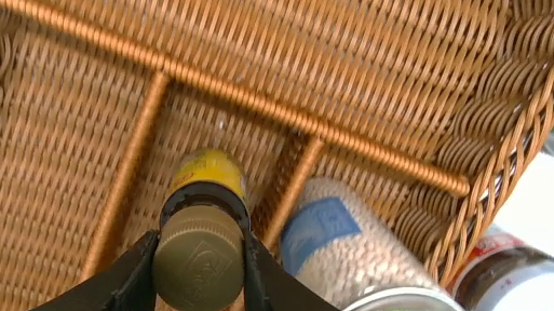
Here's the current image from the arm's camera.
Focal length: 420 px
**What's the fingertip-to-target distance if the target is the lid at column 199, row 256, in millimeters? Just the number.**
25

